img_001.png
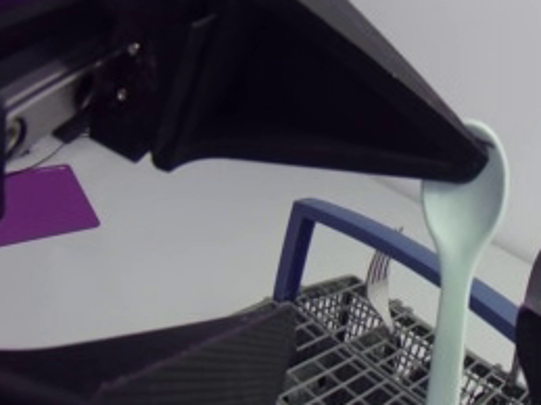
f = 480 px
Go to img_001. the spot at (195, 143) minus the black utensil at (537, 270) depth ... -7.1 in
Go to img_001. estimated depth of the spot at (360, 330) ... 13.8 in
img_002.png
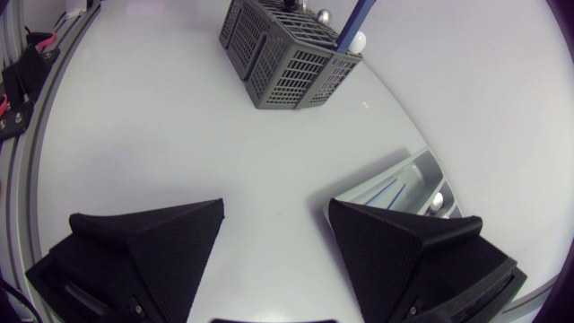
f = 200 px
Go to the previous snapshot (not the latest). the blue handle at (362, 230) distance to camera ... 11.2 in
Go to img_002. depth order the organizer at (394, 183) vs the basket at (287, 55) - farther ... The organizer
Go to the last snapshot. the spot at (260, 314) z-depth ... 5.7 in
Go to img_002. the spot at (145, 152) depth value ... 7.2 in
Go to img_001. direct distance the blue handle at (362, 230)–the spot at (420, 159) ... 7.1 in
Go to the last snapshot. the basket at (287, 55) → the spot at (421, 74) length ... 23.2 in
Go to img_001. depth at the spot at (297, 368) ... 11.8 in
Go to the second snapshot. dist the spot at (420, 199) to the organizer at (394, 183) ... 2.5 in
